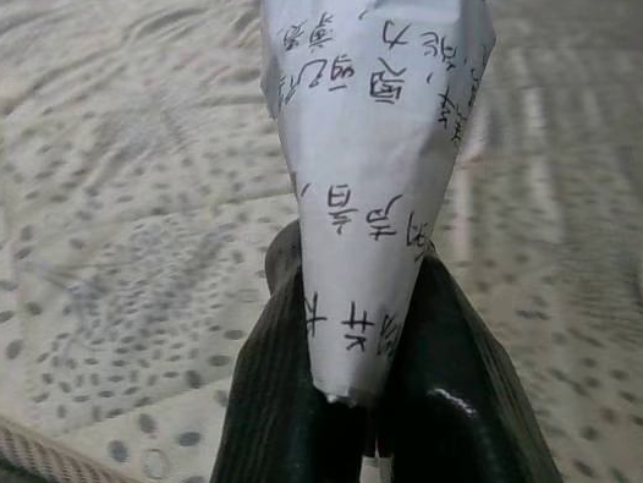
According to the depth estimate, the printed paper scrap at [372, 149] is 0.059 m from the camera.
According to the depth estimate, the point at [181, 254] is 0.244 m from the camera.
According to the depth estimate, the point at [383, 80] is 0.060 m from the camera.
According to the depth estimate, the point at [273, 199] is 0.288 m from the camera.
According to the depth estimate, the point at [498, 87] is 0.479 m from the camera.
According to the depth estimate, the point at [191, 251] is 0.247 m from the camera.
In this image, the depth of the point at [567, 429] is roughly 0.220 m.
